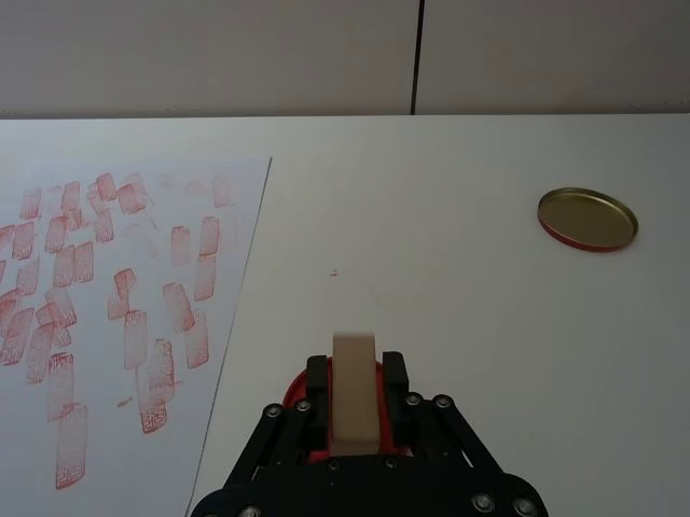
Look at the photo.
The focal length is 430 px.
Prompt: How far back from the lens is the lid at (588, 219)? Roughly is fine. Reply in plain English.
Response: It's 305 mm away.

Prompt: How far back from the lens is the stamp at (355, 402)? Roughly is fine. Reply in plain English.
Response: It's 156 mm away.

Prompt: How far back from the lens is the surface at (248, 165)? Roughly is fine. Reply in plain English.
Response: It's 360 mm away.

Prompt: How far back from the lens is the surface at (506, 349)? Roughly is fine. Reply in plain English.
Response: It's 242 mm away.

